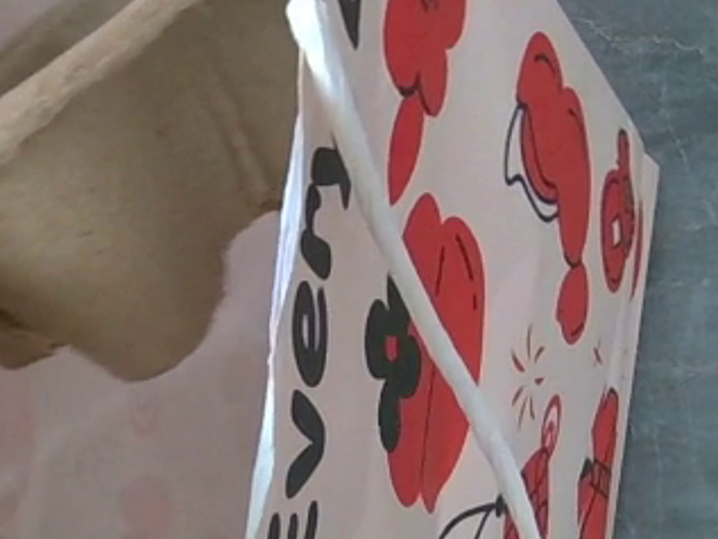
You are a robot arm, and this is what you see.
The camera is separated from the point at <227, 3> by 0.110 m.
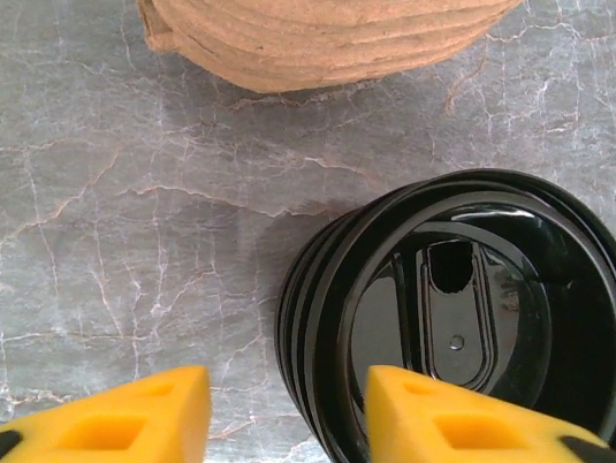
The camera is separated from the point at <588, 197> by 0.205 m.
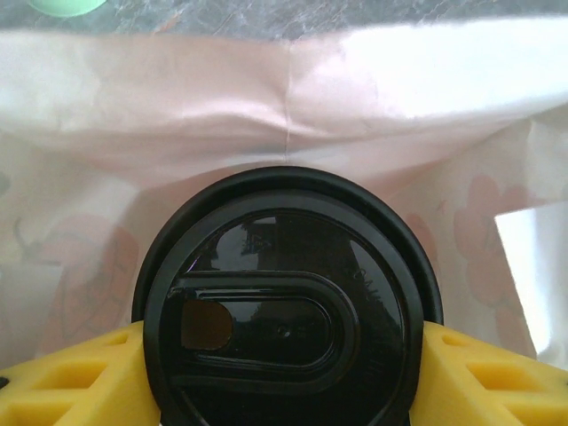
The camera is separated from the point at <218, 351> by 0.087 m.
